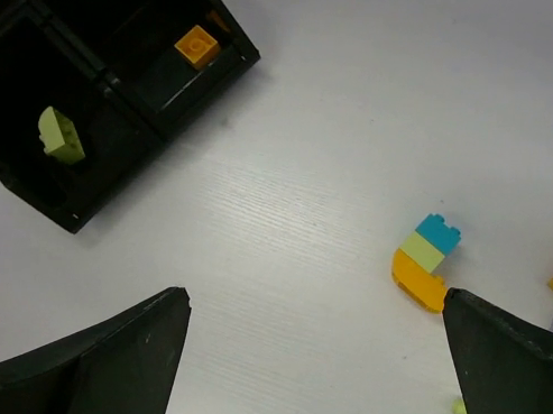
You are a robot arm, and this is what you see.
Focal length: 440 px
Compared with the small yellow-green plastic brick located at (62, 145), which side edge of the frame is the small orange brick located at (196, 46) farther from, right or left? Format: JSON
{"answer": "left"}
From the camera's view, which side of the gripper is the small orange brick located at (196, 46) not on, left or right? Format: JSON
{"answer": "right"}
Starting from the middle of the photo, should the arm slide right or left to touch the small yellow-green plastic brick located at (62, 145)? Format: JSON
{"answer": "left"}
